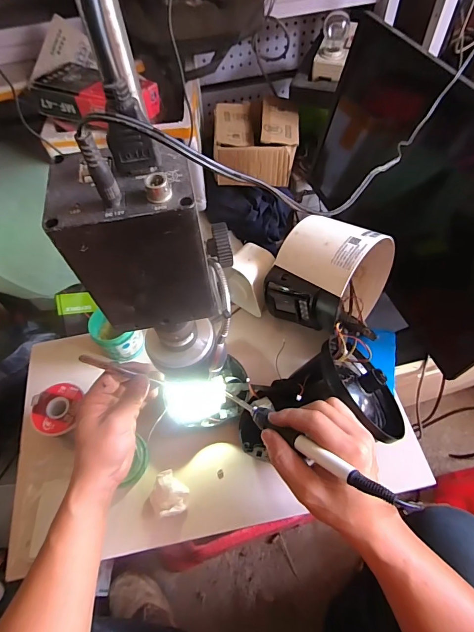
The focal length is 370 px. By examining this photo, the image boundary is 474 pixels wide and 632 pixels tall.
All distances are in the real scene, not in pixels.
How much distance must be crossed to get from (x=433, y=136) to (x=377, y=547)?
1527 millimetres

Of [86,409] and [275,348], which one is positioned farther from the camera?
[275,348]

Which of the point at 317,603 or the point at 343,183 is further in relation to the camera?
the point at 343,183

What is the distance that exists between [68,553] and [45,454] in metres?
0.15

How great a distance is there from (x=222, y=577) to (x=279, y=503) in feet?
1.59

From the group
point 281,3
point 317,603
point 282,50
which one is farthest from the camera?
point 282,50

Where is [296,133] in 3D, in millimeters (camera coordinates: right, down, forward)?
(145, -446, 897)

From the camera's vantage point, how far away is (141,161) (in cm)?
16.3

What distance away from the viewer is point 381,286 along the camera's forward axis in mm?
518

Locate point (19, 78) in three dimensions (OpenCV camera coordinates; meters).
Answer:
(-0.482, -0.525, 0.812)

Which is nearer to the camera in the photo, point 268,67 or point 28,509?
point 28,509

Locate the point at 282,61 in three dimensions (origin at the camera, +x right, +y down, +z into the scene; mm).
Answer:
(146, -824, 1184)

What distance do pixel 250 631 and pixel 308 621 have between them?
120 millimetres

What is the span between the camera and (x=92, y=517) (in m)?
0.36

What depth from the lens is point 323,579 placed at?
0.76 m

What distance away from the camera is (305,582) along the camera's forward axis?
30.14 inches

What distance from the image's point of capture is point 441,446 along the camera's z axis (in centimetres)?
86.6

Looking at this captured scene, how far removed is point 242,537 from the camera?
2.264ft

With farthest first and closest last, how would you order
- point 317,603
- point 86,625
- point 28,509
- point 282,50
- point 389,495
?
point 282,50 > point 317,603 > point 28,509 > point 86,625 > point 389,495

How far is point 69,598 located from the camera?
33.9 centimetres

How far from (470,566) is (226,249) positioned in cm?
40.2

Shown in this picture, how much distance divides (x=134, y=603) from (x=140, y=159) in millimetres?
846

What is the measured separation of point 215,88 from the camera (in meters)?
1.22
